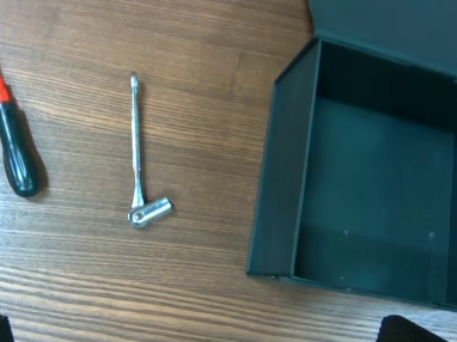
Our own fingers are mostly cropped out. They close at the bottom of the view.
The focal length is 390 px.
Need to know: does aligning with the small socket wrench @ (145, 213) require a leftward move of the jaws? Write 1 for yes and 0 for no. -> 1
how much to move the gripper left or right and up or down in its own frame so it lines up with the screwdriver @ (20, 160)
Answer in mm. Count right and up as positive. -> [-132, -32]
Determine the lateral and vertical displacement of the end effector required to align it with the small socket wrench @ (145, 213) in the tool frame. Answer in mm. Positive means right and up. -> [-41, -75]
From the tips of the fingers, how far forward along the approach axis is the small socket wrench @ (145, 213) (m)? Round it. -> 0.20
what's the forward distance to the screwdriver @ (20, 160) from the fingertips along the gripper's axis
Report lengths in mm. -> 200
